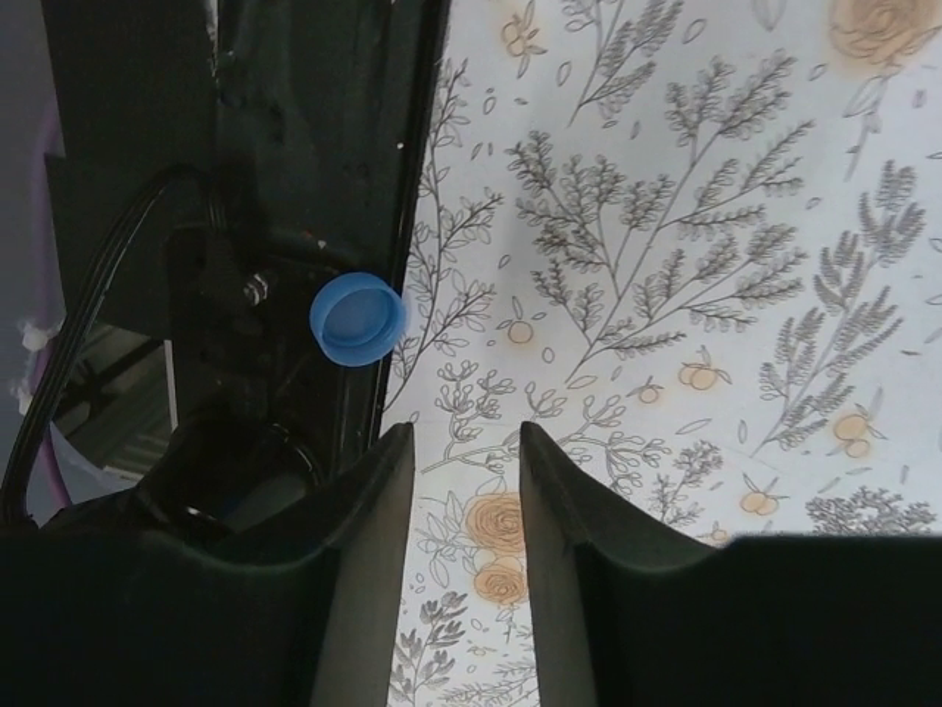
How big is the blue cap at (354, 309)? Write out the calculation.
True span ~ 3.4 cm
Edges: (338, 277), (379, 360)
Span in pixels = sqrt((379 - 338)**2 + (360 - 277)**2) = 93 px
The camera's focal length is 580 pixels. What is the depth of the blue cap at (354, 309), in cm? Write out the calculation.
Depth = focal length * true span / span in pixels = 580 * 3.4 / 93 = 21.2 cm
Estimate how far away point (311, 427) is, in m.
0.240
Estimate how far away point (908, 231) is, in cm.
17.8
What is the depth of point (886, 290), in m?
0.188
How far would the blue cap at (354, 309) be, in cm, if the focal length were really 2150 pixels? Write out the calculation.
Depth = focal length * true span / span in pixels = 2150 * 3.4 / 93 = 78.6 cm
